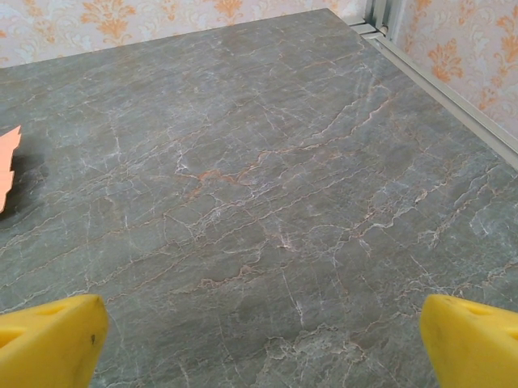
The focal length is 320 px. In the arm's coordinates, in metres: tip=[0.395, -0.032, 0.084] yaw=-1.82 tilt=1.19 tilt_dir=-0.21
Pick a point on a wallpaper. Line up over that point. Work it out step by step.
Wallpaper: at (40, 30)
Going straight down, the gripper lands at: (277, 368)
Error right in the picture ≈ -0.257 m
Error up in the picture ≈ 0.342 m
Picture right, in the arm's axes = (cos(yaw), sin(yaw)) = (cos(-1.82), sin(-1.82)) = (-0.247, -0.969)
Picture up, in the arm's axes = (-sin(yaw), cos(yaw)) = (0.969, -0.247)
Move = error right × picture right + error up × picture up = -0.257 × (-0.247, -0.969) + 0.342 × (0.969, -0.247) = (0.395, 0.165) m
New position = tip + move = (0.395, -0.032) + (0.395, 0.165) = (0.790, 0.133) m
Distance to move = √(0.395² + 0.165²) = 0.428 m
Lined up already (within 0.02 m)? 0.428 ≥ 0.02, so no
